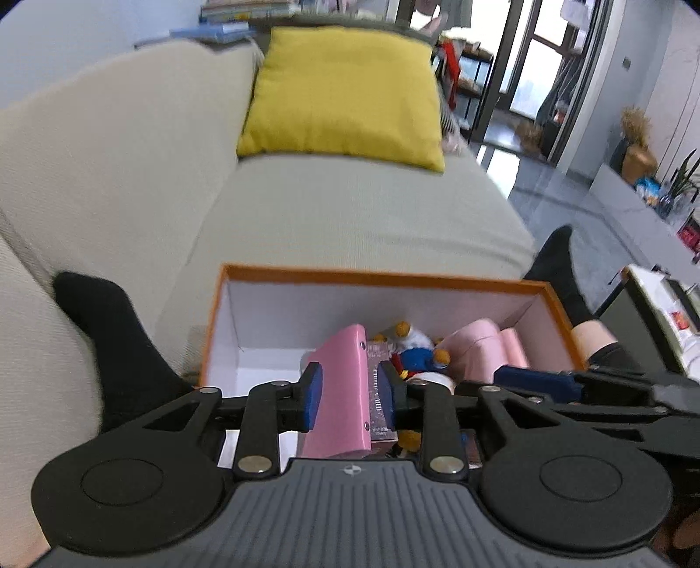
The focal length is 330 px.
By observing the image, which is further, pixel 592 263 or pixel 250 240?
pixel 592 263

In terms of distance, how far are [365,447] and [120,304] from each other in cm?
22.8

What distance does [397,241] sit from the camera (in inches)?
18.41

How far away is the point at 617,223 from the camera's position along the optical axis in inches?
71.24

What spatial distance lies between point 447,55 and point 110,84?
1.535 m

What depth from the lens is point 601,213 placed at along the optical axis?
1.884m

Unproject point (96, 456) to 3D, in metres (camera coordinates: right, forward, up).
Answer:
(-0.058, 0.049, -0.037)

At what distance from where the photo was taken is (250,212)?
1.593ft

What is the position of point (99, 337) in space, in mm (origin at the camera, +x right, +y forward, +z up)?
(-220, 216, -38)

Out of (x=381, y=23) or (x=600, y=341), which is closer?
(x=600, y=341)

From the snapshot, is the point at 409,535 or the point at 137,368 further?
the point at 137,368

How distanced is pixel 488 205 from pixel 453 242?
0.652 ft

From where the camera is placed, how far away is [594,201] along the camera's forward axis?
6.611 ft

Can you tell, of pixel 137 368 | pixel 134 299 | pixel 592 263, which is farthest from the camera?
pixel 592 263

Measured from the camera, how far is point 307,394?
0.340 feet

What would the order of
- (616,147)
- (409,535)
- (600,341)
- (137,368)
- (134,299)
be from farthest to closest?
(616,147) > (600,341) > (134,299) > (137,368) > (409,535)

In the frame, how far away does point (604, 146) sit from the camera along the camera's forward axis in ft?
6.409

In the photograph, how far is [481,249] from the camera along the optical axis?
0.490 meters

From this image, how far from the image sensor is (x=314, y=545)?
0.040 m

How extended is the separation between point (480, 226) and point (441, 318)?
31.7 centimetres

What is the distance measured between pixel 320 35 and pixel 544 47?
357.6cm

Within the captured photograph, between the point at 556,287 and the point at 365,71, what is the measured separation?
0.604 meters

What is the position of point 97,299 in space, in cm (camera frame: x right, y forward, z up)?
(-21.6, 21.3, -0.6)
